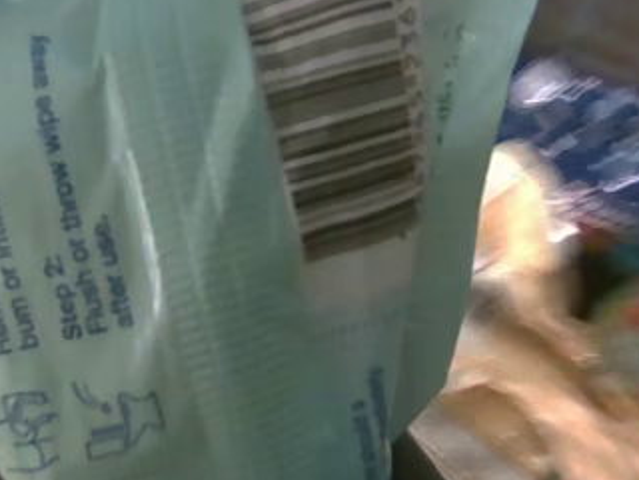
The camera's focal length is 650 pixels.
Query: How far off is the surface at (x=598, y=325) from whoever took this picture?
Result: around 27.2 cm
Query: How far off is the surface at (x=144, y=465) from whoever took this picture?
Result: around 6.3 cm
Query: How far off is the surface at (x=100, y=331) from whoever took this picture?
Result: around 6.3 cm
